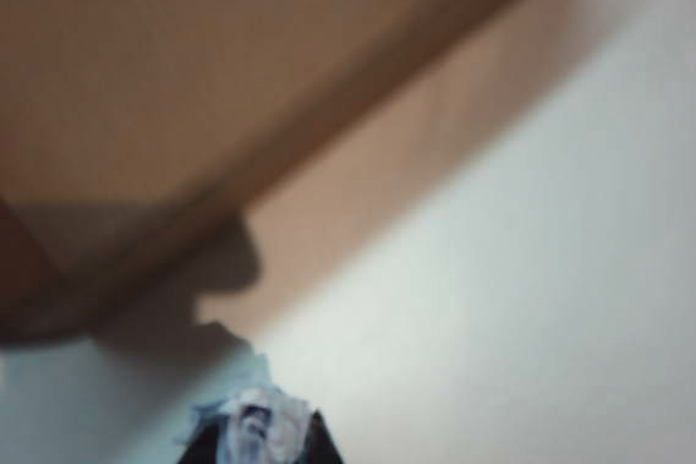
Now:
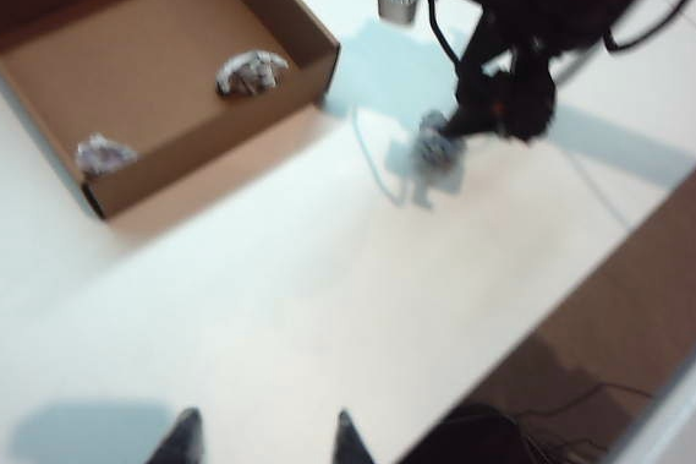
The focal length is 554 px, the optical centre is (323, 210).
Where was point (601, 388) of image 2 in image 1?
out of view
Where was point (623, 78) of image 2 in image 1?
out of view
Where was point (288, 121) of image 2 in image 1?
[488, 30]
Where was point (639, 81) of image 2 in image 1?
out of view
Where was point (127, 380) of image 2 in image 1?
out of view
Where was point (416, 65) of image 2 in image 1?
out of view
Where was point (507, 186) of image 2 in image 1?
out of view
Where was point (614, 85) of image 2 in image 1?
out of view
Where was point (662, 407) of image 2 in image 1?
out of view
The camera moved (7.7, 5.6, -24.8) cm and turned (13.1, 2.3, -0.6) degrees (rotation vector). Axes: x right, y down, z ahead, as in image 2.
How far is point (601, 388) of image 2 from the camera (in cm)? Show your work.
In image 1: out of view, so can't triangulate
Estimated depth ≈ 117.0 cm
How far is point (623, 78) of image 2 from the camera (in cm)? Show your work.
In image 1: out of view, so can't triangulate
Estimated depth ≈ 51.7 cm
